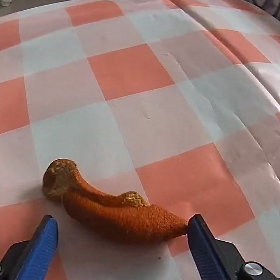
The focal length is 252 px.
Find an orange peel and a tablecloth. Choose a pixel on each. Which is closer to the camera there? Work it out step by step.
Orange peel: pixel (119, 213), depth ≈ 12.5 cm
Tablecloth: pixel (124, 75), depth ≈ 19.1 cm
Depths: 12.5 < 19.1
Closer to the camera: orange peel
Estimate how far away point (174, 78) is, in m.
0.188
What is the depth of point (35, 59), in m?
0.204
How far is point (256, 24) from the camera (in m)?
0.255
